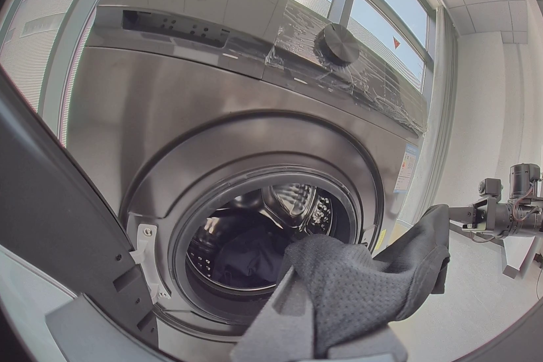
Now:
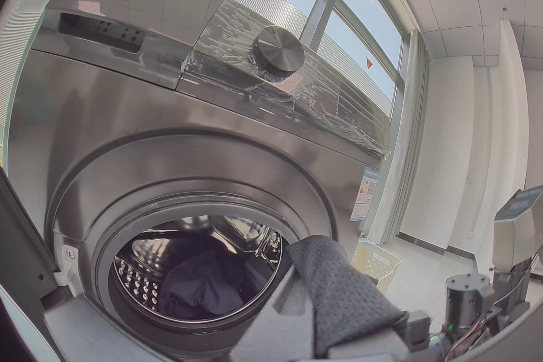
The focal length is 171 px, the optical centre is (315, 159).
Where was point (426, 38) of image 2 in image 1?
[452, 14]
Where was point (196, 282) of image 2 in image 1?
[250, 254]
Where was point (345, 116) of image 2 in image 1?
[391, 98]
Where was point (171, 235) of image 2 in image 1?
[225, 213]
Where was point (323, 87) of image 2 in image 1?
[372, 73]
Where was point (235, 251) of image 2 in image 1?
[281, 226]
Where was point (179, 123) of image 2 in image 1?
[263, 107]
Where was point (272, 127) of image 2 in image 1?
[336, 109]
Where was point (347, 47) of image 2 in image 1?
[373, 28]
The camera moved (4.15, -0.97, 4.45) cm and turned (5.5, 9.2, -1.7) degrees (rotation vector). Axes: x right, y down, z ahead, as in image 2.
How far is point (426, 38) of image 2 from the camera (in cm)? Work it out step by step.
Match in image 1: (452, 14)
Lens distortion: too large to triangulate
Depth by eye ~ 193.7 cm
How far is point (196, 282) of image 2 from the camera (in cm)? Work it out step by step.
Match in image 1: (250, 254)
Lens distortion: too large to triangulate
Depth by eye ~ 29.4 cm
